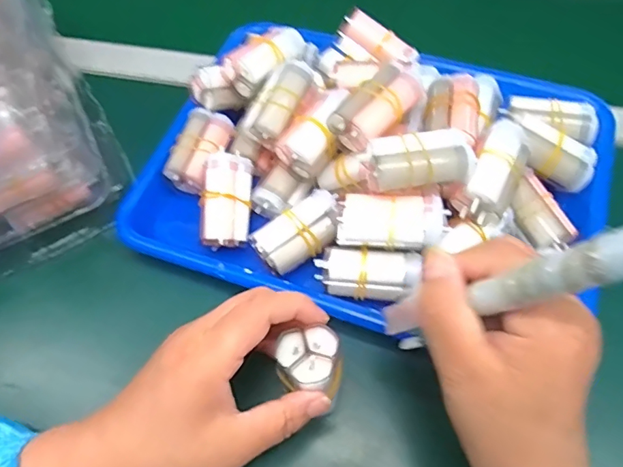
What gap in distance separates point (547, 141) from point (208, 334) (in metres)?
0.274

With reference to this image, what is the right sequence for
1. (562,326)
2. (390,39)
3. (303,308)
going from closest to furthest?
(562,326) < (303,308) < (390,39)

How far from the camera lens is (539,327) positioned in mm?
208

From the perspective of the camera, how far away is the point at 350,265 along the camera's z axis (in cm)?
33.1

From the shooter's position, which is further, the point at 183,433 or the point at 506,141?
the point at 506,141

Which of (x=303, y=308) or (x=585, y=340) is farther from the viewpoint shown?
(x=303, y=308)

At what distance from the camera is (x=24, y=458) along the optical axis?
255mm

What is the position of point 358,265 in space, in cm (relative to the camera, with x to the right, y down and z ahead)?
(3.1, 2.1, 33.0)

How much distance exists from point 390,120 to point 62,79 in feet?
0.864

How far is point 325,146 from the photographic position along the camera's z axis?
1.143 ft

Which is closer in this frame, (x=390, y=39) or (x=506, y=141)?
(x=506, y=141)

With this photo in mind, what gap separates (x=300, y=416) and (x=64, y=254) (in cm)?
23.9

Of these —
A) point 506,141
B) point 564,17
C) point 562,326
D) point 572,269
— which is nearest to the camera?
point 572,269

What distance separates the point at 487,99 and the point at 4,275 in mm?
400

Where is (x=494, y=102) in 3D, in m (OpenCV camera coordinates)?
(0.149, -0.107, 0.405)

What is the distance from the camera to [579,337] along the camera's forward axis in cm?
20.6

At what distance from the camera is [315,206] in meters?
0.353

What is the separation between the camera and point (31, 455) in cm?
25.6

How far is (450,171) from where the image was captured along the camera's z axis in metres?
0.309

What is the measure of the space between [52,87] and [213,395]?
0.277m

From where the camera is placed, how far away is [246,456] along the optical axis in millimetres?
251

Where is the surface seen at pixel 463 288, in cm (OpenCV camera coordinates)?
(6.9, 2.5, 22.4)

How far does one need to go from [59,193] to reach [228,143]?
0.437 feet
